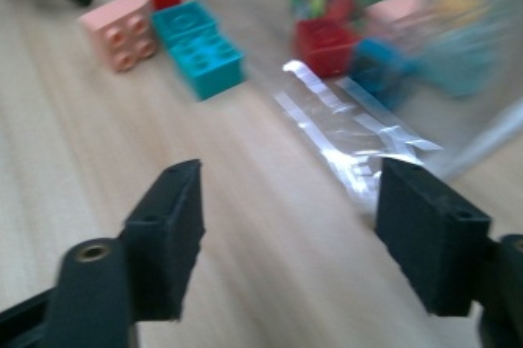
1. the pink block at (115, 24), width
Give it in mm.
36 mm
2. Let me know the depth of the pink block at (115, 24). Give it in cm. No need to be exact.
20 cm
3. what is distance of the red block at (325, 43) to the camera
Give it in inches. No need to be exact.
8 in
